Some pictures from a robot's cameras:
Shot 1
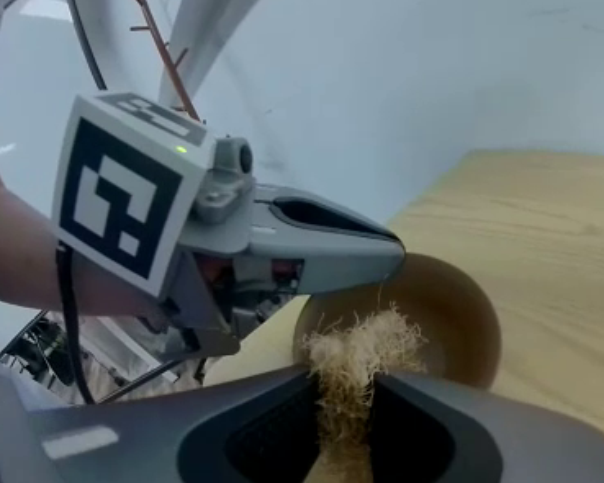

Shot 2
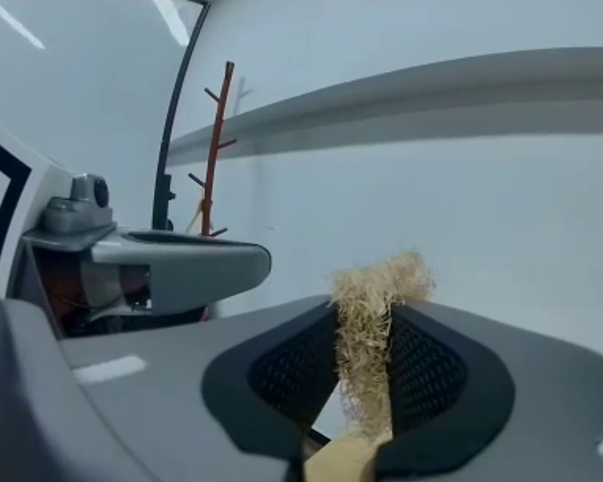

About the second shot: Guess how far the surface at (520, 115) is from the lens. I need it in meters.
0.354
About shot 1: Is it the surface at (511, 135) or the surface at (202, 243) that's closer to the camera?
surface at (202, 243)
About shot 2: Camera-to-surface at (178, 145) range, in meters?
1.864
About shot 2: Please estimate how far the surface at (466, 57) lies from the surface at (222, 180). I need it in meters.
1.342
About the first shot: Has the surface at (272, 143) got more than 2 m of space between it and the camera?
No.
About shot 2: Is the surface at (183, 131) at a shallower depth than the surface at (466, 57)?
No.
